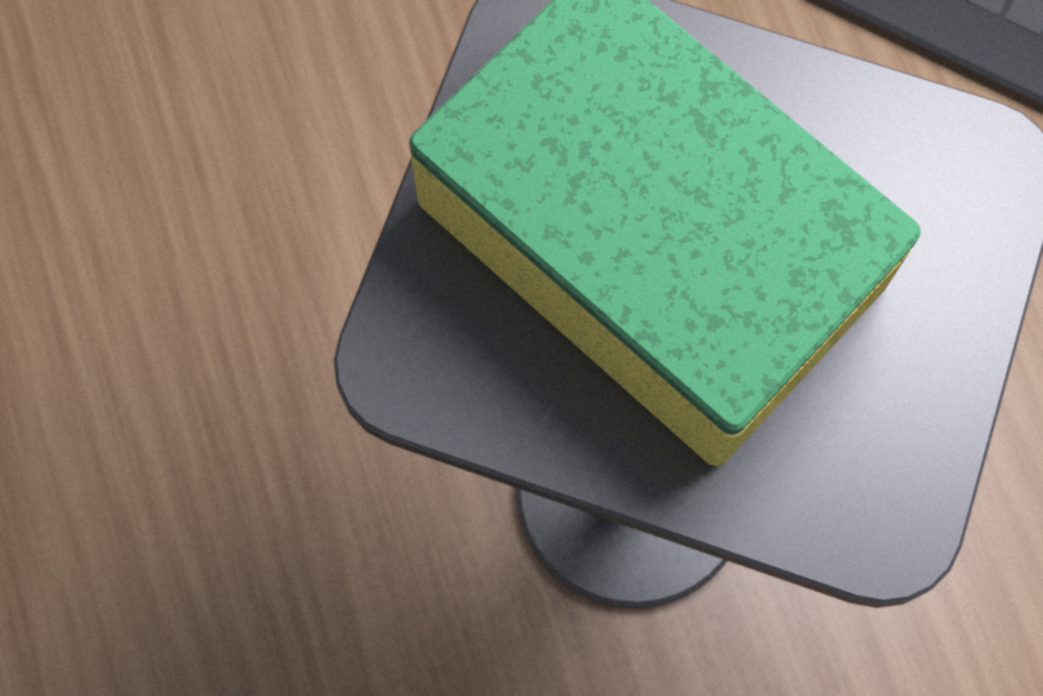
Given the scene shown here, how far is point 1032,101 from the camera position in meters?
0.69

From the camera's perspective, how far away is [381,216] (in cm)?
68.3

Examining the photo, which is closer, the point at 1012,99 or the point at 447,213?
the point at 447,213

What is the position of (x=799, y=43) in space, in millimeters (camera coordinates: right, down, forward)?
(70, -76, 412)

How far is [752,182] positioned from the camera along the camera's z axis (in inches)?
14.22

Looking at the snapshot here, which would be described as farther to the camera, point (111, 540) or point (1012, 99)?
point (1012, 99)

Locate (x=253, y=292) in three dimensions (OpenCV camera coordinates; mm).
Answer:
(-110, -23, 673)

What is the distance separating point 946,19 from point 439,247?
38.0 centimetres

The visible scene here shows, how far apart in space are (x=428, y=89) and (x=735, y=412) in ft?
1.26

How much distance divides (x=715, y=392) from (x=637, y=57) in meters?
0.08

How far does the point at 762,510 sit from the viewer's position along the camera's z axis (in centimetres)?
37.7

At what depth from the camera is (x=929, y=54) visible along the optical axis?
698 mm

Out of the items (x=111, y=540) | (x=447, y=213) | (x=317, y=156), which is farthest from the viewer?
(x=317, y=156)

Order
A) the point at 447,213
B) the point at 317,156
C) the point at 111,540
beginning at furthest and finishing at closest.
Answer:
the point at 317,156 → the point at 111,540 → the point at 447,213

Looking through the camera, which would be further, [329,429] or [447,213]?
[329,429]

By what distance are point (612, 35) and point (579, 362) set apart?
7.6 centimetres

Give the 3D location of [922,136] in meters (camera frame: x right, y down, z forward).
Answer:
(0.099, -0.052, 0.404)

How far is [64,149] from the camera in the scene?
69.2 centimetres

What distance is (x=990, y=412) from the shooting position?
0.38 metres

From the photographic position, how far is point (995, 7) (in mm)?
697

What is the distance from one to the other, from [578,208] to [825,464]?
8.4 cm

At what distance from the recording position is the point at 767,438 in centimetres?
38.2

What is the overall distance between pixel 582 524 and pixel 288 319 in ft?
0.48
